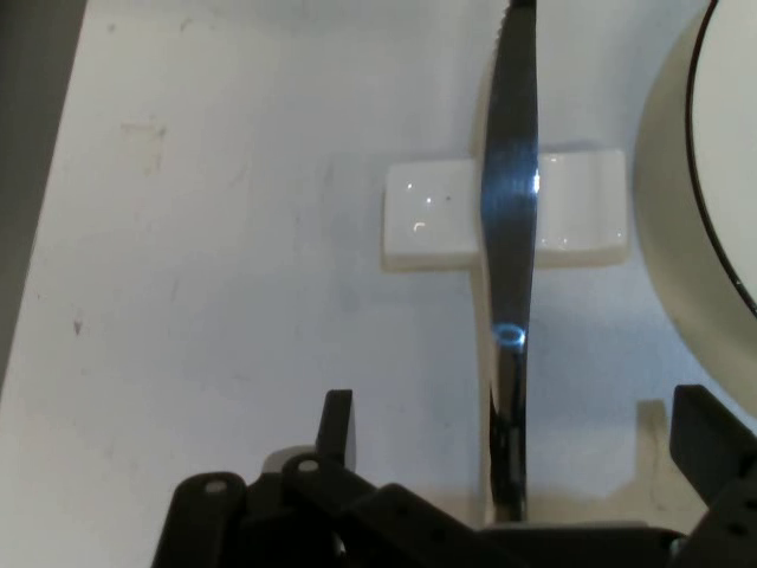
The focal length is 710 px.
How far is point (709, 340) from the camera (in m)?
0.21
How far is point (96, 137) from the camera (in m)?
0.28
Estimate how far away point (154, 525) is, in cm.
24.2
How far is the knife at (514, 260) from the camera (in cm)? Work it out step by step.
Actual size: about 1.4 cm
Opposite edges: (485, 259), (532, 261)
Apparent size = sqrt((532 - 485)^2 + (261 - 259)^2) = 47 px
Distance from the camera = focal length * actual size / apparent size = 710 * 1.4 / 47 = 21.1 cm
